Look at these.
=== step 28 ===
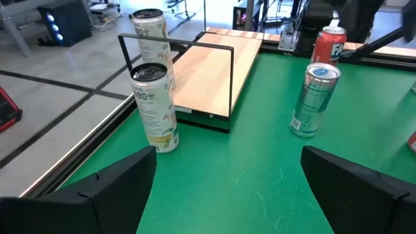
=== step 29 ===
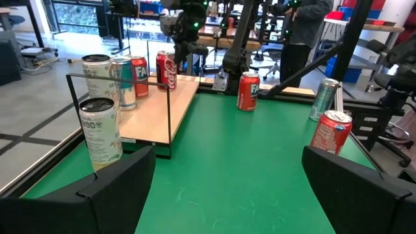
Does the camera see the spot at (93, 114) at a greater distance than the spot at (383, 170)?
No
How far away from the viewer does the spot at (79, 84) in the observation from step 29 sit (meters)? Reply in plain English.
In camera coordinates, the spot at (79, 84) in the observation from step 29 has a depth of 2.44 m.
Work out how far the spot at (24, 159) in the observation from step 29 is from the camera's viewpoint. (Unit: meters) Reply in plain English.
The distance from the camera to the spot at (24, 159) in the observation from step 29 is 1.37 m.
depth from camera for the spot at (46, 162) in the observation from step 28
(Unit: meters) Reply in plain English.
In camera coordinates, the spot at (46, 162) in the observation from step 28 has a depth of 1.25 m.
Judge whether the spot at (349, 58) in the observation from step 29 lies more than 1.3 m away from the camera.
No
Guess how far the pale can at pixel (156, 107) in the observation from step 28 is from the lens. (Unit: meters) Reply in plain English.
The distance between the camera and the pale can at pixel (156, 107) in the observation from step 28 comes out to 0.31 m.
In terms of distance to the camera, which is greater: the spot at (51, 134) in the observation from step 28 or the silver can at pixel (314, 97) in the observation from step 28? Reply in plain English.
Between the spot at (51, 134) in the observation from step 28 and the silver can at pixel (314, 97) in the observation from step 28, the object deeper in the scene is the spot at (51, 134) in the observation from step 28.
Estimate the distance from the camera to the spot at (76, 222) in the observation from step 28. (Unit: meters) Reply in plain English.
From the lens, the spot at (76, 222) in the observation from step 28 is about 0.05 m away.
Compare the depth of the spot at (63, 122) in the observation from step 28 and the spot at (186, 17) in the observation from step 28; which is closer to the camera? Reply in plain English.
Looking at the spot at (63, 122) in the observation from step 28 and the spot at (186, 17) in the observation from step 28, what sits nearer the lens is the spot at (63, 122) in the observation from step 28.
